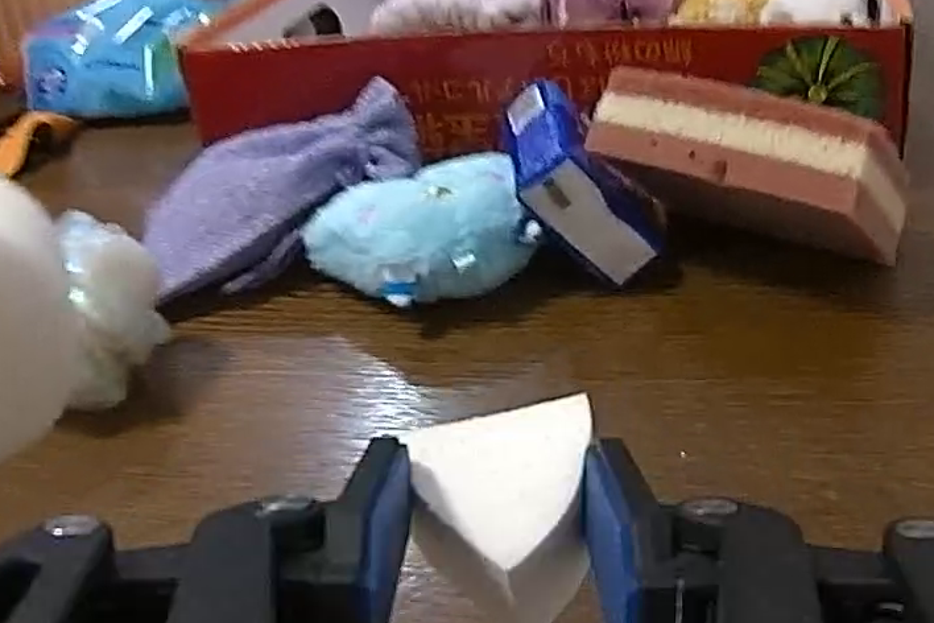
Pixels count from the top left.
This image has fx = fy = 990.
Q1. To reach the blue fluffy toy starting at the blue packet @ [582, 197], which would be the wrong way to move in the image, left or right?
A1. right

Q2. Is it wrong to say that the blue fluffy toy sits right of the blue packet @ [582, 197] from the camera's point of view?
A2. yes

